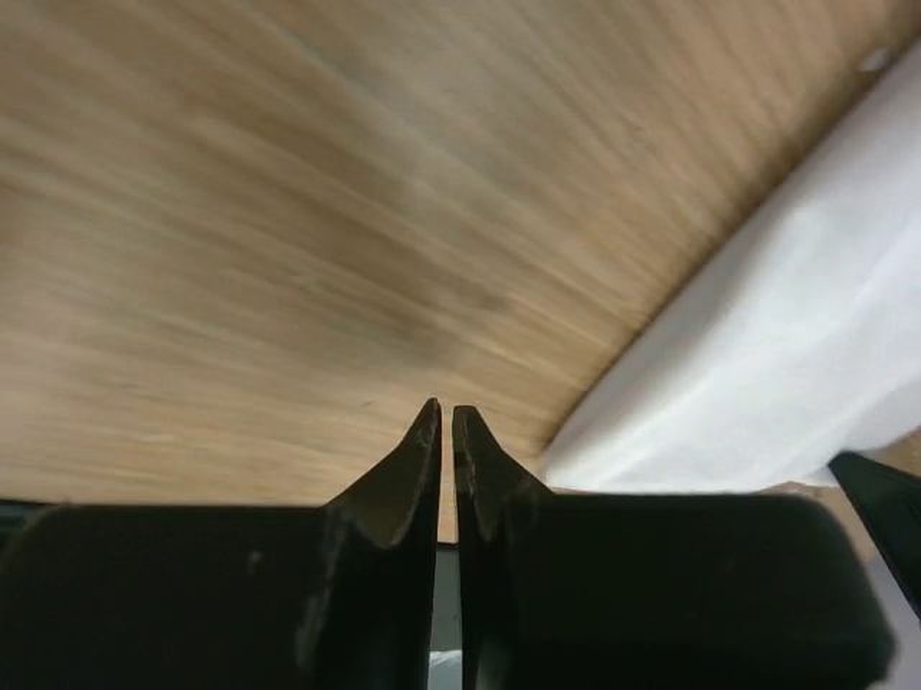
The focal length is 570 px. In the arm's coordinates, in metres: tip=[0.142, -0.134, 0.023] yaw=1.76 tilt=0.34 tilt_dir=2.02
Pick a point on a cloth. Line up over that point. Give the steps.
Cloth: at (777, 331)
Where the gripper would land: (430, 373)
Error right in the image ≈ 0.114 m
Error up in the image ≈ -0.007 m, after correcting for the viewing angle (in raw pixels, the point is above the landing spot)
Image right, in the arm's axes = (cos(yaw), sin(yaw)) = (cos(1.76), sin(1.76)) = (-0.188, 0.982)
Image up, in the arm's axes = (-sin(yaw), cos(yaw)) = (-0.982, -0.188)
Move = error right × image right + error up × image up = 0.114 × (-0.188, 0.982) + (-0.007) × (-0.982, -0.188) = (-0.015, 0.113) m
Target = tip + move = (0.142, -0.134) + (-0.015, 0.113) = (0.127, -0.021) m
Distance to move = √((-0.015)² + 0.113²) = 0.114 m
Lined up before the move (within 0.02 m)? 0.114 ≥ 0.02, so no
